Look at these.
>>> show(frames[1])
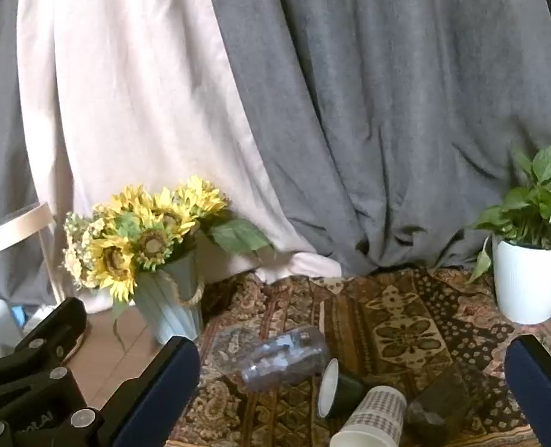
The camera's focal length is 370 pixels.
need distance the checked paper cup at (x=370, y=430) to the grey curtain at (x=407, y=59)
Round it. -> 19 inches.
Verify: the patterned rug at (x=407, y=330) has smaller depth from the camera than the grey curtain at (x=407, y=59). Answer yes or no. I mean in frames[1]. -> No.
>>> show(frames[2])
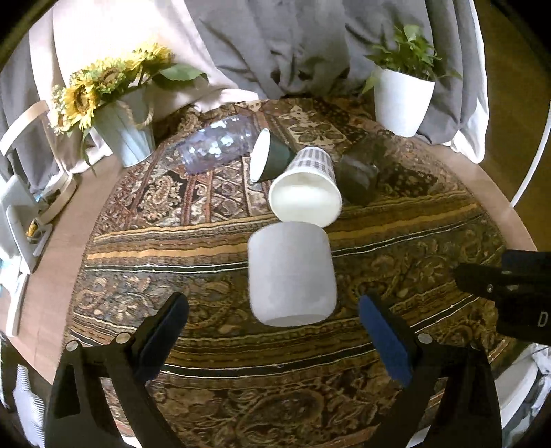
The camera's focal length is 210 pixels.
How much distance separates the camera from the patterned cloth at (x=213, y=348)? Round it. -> 6 inches.
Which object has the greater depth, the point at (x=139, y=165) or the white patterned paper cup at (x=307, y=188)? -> The point at (x=139, y=165).
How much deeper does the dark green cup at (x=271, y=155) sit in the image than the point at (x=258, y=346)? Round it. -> 3 inches.
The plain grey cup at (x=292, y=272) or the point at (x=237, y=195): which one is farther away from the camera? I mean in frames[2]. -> The point at (x=237, y=195).
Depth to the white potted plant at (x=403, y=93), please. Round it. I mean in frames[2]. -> 11 inches.
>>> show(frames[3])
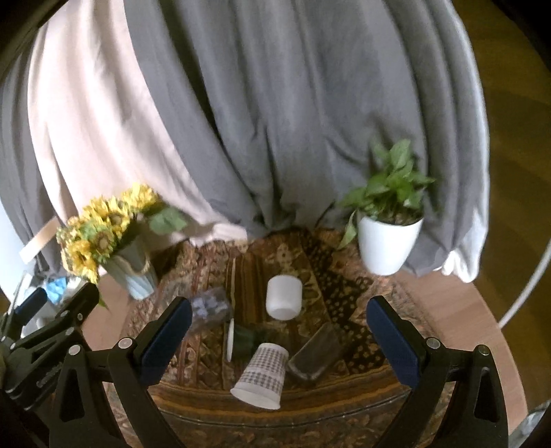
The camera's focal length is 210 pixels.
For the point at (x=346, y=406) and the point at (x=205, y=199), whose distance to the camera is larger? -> The point at (x=205, y=199).
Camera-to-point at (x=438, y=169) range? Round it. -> 11 inches.
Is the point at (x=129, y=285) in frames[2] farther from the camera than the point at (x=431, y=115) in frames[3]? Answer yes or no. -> No.
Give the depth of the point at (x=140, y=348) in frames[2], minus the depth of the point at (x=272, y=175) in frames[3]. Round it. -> -15 inches.
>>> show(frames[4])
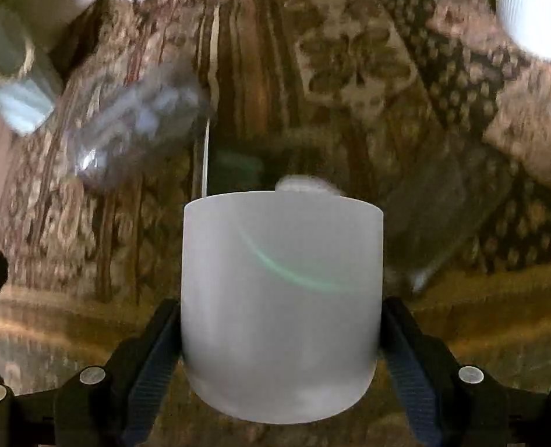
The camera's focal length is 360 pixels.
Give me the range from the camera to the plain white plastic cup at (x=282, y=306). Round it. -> 3 inches.
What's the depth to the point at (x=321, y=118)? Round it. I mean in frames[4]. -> 11 inches.
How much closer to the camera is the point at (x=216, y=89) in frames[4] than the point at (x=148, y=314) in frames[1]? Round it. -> 11 inches.
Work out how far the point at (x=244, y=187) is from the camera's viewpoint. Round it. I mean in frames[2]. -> 11 inches.
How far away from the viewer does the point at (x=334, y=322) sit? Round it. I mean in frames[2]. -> 7 inches.
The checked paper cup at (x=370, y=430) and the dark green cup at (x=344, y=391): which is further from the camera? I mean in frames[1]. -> The dark green cup.
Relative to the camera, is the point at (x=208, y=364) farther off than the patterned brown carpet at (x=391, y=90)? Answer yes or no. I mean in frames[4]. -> No.
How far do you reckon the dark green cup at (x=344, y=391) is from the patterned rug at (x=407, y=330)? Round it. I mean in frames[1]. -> 8 inches.
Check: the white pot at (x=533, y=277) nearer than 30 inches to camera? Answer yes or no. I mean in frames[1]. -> Yes.
